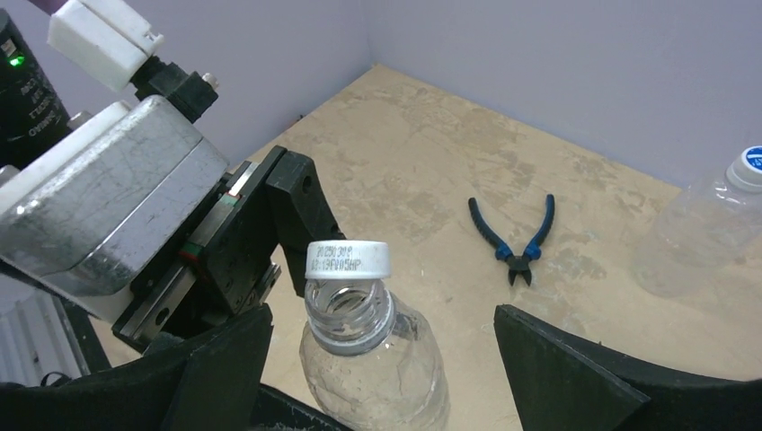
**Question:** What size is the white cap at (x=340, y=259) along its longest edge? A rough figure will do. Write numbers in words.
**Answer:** three centimetres

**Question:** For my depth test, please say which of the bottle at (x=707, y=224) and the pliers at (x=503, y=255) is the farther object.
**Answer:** the pliers

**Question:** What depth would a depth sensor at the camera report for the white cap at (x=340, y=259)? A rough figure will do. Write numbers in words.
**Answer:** thirteen centimetres

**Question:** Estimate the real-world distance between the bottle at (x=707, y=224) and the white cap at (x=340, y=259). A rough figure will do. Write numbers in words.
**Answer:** thirty-seven centimetres

